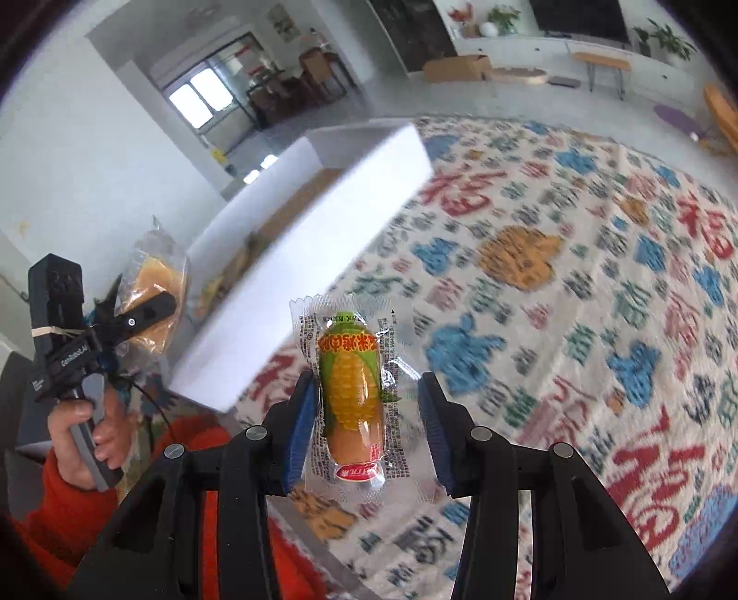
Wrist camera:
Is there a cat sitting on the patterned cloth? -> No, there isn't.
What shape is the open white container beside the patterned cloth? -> It is a long rectangular box with an open top.
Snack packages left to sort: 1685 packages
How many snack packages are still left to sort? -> 1685 packages
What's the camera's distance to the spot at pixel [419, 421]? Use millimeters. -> 237 mm
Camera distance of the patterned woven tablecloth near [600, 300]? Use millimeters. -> 207 mm
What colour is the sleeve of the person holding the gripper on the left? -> Orange-red
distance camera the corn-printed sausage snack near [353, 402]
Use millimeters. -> 105 mm
